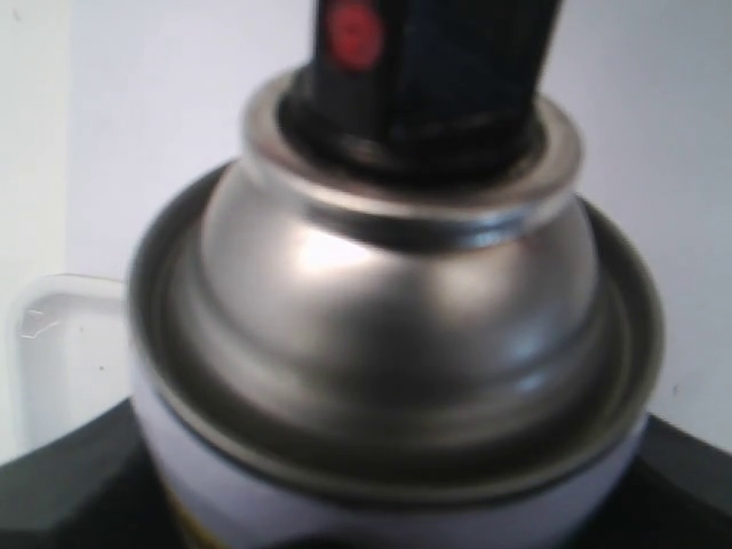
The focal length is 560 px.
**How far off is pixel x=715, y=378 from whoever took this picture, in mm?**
164 millimeters

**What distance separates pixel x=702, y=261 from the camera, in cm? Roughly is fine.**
16 centimeters

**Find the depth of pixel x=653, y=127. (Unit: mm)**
153 millimeters

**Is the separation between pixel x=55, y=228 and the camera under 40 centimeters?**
yes

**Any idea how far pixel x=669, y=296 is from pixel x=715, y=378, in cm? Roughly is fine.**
3 centimeters

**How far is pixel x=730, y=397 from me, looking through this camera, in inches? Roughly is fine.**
6 inches

